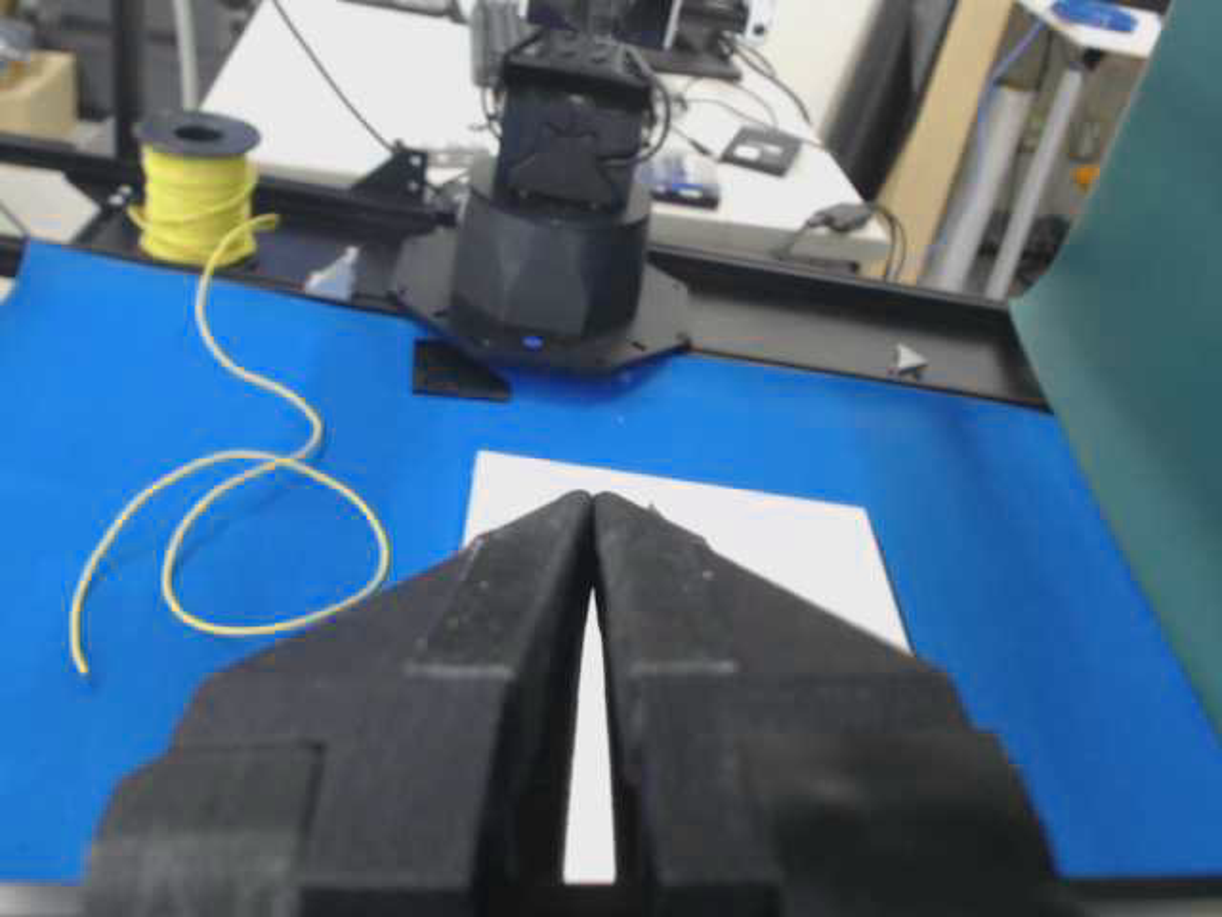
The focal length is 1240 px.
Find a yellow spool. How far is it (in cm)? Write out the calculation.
Location: (189, 182)
Opposite edges: (193, 264), (195, 111)
Span in pixels = √((195 − 193)² + (264 − 111)²) = 153 px
True span ≈ 10.5 cm
Depth = focal length × true span / span in pixels = 1240 × 10.5 / 153 = 85.1 cm
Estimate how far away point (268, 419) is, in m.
0.662
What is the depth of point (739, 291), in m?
0.938
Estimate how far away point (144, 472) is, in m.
0.602
